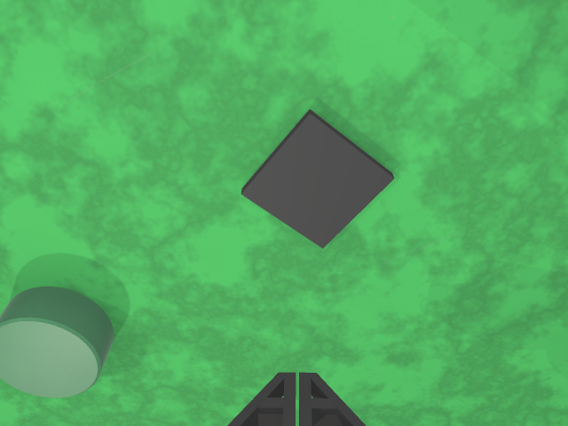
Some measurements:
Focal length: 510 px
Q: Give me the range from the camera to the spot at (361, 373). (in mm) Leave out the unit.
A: 281
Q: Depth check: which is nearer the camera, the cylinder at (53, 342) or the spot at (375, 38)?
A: spot at (375, 38)
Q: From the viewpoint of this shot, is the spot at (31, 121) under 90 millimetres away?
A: Nope.
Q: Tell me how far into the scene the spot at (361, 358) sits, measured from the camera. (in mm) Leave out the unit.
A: 275
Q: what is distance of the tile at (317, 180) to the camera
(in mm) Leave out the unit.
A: 212
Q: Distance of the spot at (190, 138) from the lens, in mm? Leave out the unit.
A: 208
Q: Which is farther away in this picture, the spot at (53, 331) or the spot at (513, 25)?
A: spot at (53, 331)
